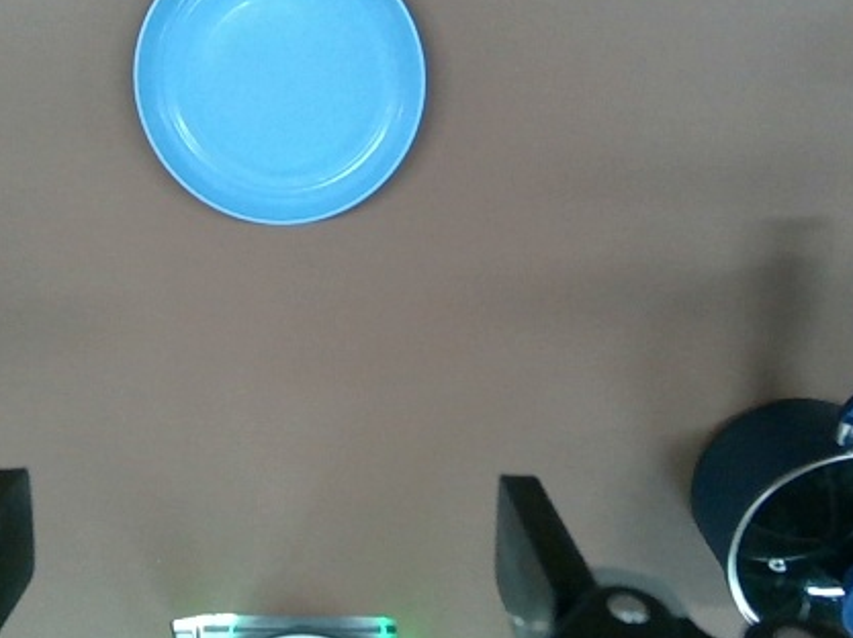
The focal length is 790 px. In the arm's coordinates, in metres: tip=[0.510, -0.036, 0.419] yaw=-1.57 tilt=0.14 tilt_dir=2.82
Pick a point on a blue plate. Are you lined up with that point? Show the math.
Blue plate: at (281, 54)
Going straight down, the gripper lands at: (328, 146)
Error right in the image ≈ -0.032 m
Error up in the image ≈ 0.065 m
Image right, in the arm's axes = (cos(yaw), sin(yaw)) = (cos(-1.57), sin(-1.57)) = (0.001, -1.000)
Image up, in the arm's axes = (-sin(yaw), cos(yaw)) = (1.000, 0.001)
Move = error right × image right + error up × image up = -0.032 × (0.001, -1.000) + 0.065 × (1.000, 0.001) = (0.065, 0.032) m
Target = tip + move = (0.510, -0.036) + (0.065, 0.032) = (0.575, -0.004) m
Distance to move = √(0.065² + 0.032²) = 0.072 m
Lined up (within 0.02 m)? 0.072 ≥ 0.02, so no
